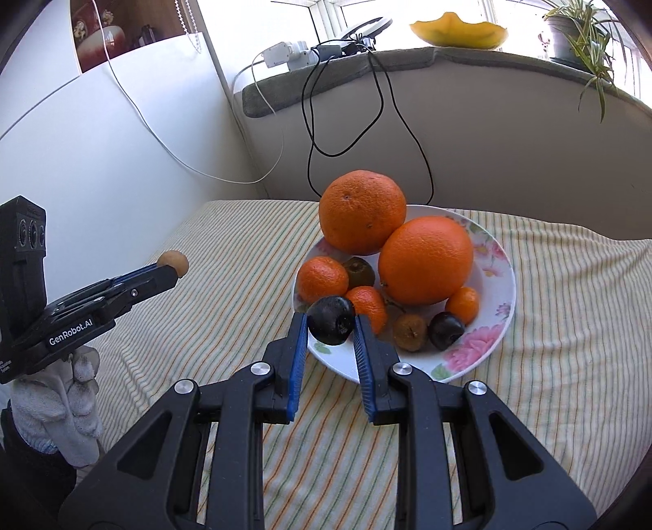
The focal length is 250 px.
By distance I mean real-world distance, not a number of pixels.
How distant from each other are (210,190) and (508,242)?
1.772 feet

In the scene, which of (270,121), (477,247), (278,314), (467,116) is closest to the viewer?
(477,247)

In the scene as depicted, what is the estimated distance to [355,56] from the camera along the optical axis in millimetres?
321

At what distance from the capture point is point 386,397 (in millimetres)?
67

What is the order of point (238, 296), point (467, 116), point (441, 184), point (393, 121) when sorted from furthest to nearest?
1. point (441, 184)
2. point (393, 121)
3. point (467, 116)
4. point (238, 296)

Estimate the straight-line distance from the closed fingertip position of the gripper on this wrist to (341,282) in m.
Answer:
0.05

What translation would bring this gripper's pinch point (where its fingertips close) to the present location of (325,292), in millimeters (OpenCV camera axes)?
(-3, -13, 40)

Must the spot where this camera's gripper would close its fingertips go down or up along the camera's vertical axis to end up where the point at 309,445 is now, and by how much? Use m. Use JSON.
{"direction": "down", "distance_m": 0.086}

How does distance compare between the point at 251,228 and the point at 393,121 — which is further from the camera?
the point at 393,121

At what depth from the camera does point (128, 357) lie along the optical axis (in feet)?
0.71

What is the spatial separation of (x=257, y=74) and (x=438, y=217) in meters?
0.55

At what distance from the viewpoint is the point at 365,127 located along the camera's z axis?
0.41m

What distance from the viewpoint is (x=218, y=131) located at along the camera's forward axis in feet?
1.56

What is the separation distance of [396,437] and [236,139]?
2.047ft

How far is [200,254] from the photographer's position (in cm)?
33.4

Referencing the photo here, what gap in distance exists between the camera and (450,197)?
43.8 cm

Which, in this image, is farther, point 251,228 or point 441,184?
point 441,184

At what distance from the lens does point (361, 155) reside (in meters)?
0.46

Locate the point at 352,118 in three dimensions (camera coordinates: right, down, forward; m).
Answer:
(0.045, -0.253, 0.406)

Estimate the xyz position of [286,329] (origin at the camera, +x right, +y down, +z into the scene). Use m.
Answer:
(-0.035, 0.062, 0.210)

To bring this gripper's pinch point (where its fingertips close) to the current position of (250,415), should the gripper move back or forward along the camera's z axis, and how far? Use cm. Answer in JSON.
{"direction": "back", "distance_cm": 7.4}

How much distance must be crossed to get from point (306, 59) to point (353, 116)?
0.17m

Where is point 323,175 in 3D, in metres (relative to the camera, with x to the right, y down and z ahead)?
(-0.008, -0.180, 0.527)

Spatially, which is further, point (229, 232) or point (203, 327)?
point (229, 232)

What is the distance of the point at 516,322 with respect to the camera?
0.492 feet

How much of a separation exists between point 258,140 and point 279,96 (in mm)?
132

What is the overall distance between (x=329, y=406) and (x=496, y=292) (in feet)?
0.47
